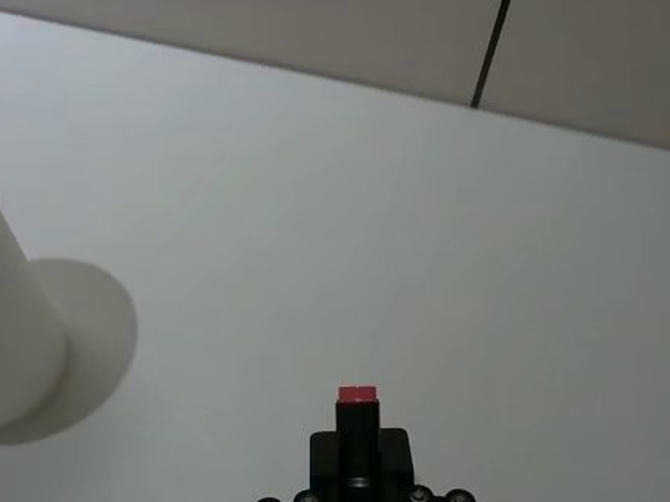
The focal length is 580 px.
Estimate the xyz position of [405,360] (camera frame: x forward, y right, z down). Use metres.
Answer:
(0.282, 0.034, 0.054)

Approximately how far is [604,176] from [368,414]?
0.26 m

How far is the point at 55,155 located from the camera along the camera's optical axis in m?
0.34

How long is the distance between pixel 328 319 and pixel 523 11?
0.640 feet

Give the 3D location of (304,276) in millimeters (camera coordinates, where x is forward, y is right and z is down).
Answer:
(305, -16, 14)

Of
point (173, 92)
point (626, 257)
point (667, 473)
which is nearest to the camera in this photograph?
point (667, 473)

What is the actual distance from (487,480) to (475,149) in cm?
19.4

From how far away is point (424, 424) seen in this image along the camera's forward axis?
265 mm

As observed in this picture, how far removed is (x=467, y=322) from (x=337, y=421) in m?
0.15

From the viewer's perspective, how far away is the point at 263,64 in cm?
38.8

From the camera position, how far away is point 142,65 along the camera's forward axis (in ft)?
1.26

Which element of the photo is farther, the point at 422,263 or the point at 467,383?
the point at 422,263

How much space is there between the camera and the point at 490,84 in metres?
0.36

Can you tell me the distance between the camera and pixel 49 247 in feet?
1.01

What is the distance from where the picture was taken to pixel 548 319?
0.975 feet

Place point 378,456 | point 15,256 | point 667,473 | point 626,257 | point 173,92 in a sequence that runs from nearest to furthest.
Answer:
point 378,456
point 15,256
point 667,473
point 626,257
point 173,92

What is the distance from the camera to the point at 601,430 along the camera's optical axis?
26.7 cm

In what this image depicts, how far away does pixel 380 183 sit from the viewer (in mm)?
339

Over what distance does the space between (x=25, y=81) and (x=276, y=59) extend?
158mm

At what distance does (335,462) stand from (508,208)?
0.23 m

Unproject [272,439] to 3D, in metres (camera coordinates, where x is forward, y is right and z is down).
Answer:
(0.259, -0.028, 0.085)

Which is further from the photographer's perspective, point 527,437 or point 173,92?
point 173,92

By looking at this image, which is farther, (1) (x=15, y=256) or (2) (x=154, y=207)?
(2) (x=154, y=207)
